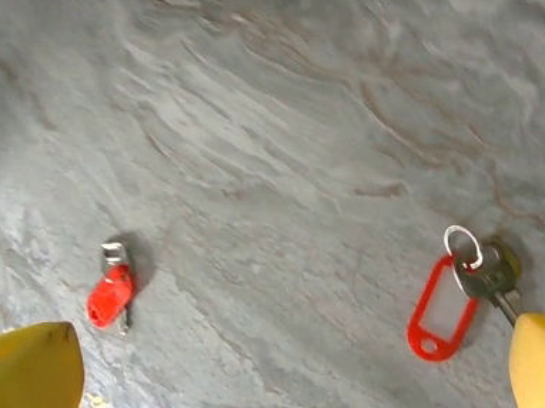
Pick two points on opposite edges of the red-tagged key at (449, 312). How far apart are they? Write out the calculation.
Actual span: about 2.1 cm
Edge pixels: (420, 300), (470, 321)
Apparent span = sqrt((470 - 420)^2 + (321 - 300)^2) = 54 px
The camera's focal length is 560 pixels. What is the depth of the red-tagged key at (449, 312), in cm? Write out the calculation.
Distance = focal length * actual span / apparent span = 560 * 2.1 / 54 = 21.8 cm
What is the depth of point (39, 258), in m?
0.365
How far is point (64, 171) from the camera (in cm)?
35.3
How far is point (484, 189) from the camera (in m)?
0.229
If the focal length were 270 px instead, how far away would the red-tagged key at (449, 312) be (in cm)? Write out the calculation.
Distance = focal length * actual span / apparent span = 270 * 2.1 / 54 = 10.5 cm
